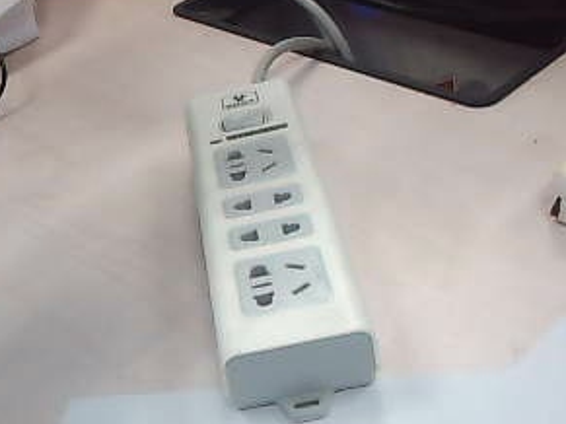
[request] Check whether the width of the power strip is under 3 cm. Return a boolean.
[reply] false
